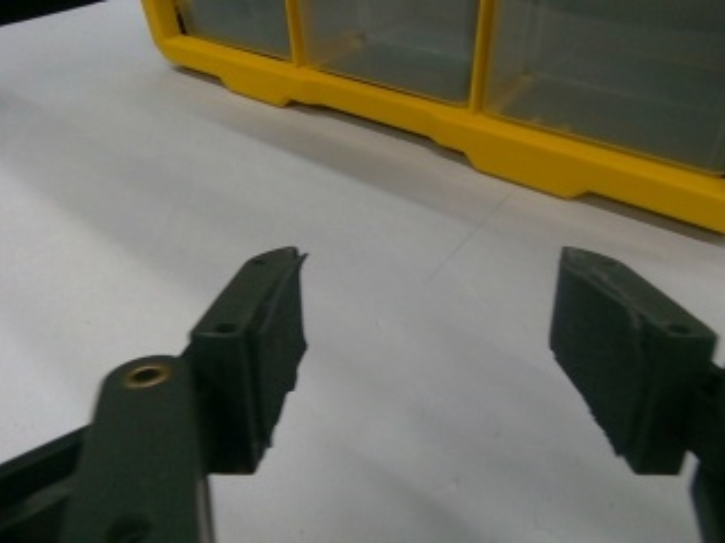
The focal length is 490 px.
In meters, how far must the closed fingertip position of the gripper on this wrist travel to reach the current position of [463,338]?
0.066

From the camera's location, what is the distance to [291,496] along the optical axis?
13.5 centimetres

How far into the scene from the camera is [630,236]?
0.208m

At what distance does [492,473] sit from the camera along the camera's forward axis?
0.444ft

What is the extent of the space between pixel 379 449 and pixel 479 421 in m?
0.031

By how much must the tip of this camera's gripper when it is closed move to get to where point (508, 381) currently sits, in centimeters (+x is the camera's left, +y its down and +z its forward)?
(-3.3, 2.7, 4.6)

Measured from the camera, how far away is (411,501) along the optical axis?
132 mm

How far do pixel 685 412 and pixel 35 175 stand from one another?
0.306m

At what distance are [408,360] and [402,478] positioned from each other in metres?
0.041

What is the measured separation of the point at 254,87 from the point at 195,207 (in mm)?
121

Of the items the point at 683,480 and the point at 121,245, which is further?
the point at 121,245

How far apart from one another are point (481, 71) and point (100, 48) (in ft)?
1.128

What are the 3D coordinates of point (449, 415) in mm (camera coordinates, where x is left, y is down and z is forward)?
(-27, 44, 150)

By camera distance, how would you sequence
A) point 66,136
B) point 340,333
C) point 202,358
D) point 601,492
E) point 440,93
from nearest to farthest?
point 202,358 < point 601,492 < point 340,333 < point 440,93 < point 66,136

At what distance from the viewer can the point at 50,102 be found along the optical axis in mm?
340

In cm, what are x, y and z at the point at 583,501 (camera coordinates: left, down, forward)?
(-5.9, 6.2, 12.8)

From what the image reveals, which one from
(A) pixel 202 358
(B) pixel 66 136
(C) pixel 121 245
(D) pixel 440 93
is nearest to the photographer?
(A) pixel 202 358

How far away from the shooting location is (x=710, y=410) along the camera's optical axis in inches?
2.72

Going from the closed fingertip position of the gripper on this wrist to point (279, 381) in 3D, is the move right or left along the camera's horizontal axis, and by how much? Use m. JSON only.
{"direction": "left", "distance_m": 0.029}

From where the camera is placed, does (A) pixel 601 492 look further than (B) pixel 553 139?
No

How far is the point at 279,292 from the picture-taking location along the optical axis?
0.086 metres

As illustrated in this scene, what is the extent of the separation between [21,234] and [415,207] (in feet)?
0.593

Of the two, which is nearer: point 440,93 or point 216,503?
point 216,503

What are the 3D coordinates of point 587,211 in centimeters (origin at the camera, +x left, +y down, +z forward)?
(-10.5, -2.8, 22.2)

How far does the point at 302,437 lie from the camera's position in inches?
5.82

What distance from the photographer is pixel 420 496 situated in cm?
13.2

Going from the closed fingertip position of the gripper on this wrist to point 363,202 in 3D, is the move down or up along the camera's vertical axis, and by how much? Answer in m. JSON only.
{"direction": "up", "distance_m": 0.042}
